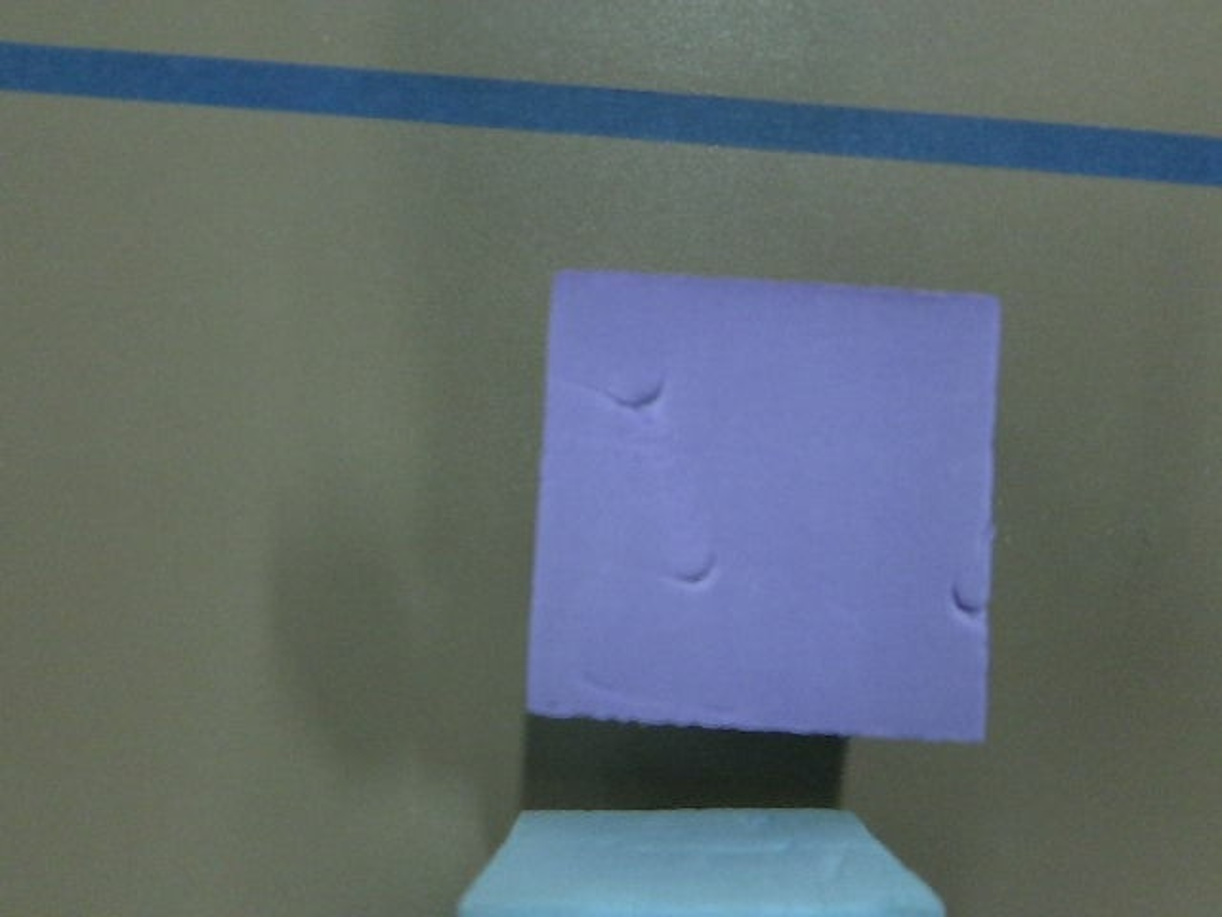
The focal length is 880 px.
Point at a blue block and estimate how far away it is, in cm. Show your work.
Position in the image: (690, 860)
Edges: (489, 863), (902, 863)
Size in pixels = 902 − 489 = 413 px
Actual size ≈ 6.3 cm
Distance = focal length × actual size ÷ size in pixels = 880 × 6.3 ÷ 413 = 13.4 cm
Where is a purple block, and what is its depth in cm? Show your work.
Position in the image: (766, 495)
Edges: (540, 492), (990, 517)
Size in pixels = √((990 − 540)² + (517 − 492)²) = 451 px
Actual size ≈ 6.0 cm
Distance = focal length × actual size ÷ size in pixels = 880 × 6.0 ÷ 451 = 11.7 cm
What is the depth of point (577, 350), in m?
0.119
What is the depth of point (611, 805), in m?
0.177
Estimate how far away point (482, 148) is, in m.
0.181
